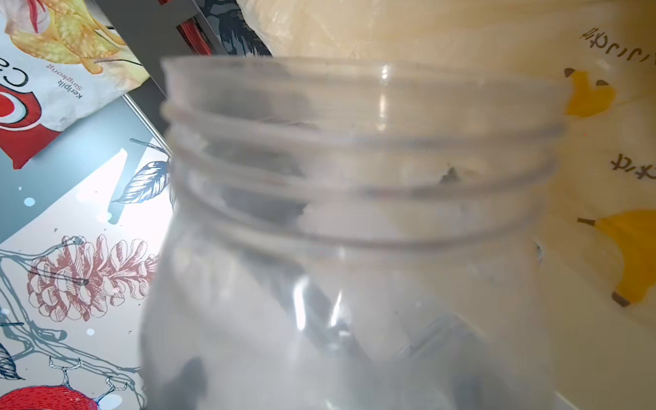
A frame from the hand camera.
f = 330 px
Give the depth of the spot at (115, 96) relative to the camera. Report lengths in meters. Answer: 0.308
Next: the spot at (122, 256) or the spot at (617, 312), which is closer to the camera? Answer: spot at (617, 312)
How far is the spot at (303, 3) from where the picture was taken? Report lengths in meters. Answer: 0.186
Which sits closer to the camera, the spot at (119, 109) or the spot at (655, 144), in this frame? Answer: spot at (655, 144)
